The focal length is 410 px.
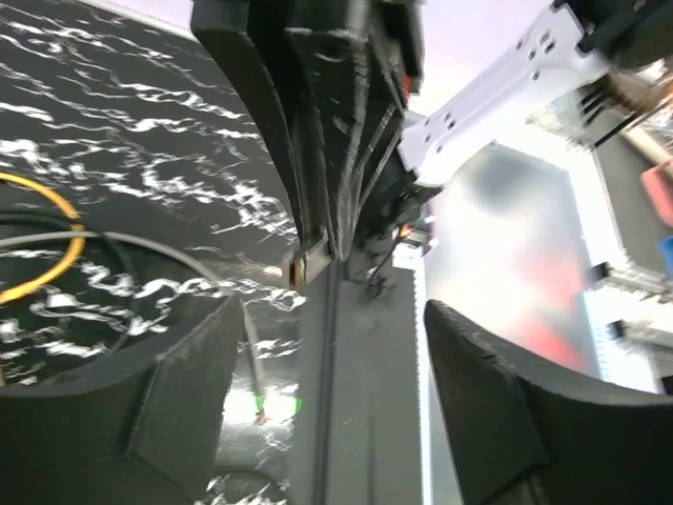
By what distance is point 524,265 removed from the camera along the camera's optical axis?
0.684m

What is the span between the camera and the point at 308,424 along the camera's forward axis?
0.456 metres

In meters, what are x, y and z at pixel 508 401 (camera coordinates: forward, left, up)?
(0.077, -0.032, -0.028)

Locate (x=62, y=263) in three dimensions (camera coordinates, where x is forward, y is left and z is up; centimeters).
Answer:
(42.2, 28.6, -0.8)

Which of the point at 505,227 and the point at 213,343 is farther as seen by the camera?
the point at 505,227

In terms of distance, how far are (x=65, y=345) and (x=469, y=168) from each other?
2.134 ft

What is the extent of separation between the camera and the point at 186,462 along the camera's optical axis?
3.75 inches

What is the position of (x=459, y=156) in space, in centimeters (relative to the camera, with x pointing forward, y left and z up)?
(42.7, -12.6, 10.4)

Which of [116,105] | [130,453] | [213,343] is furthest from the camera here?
[116,105]

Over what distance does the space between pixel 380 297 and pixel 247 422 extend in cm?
22.8

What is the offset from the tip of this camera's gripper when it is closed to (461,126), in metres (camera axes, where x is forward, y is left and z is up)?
(0.258, -0.125, 0.148)

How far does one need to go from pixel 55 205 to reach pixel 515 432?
1.685 ft

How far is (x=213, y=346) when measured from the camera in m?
0.115

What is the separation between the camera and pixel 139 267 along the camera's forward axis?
0.454 m

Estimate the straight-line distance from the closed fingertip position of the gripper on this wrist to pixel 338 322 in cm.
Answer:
37.2

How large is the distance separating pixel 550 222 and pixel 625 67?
475mm

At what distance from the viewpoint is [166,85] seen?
1.847 ft

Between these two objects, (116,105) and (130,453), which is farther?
(116,105)

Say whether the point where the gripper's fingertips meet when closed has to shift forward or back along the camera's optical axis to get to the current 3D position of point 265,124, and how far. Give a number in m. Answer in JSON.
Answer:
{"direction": "forward", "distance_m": 0.020}

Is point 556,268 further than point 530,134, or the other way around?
point 530,134

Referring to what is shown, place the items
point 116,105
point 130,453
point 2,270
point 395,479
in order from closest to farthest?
point 130,453 < point 2,270 < point 395,479 < point 116,105

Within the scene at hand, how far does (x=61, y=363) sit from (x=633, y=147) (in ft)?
11.093

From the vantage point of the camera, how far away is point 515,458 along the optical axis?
0.074 m

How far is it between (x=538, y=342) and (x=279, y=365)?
40.9cm

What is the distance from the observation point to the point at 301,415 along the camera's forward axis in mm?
457

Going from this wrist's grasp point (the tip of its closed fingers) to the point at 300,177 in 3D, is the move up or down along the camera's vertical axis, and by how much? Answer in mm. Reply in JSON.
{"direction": "up", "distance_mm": 55}

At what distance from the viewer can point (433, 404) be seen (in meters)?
0.519
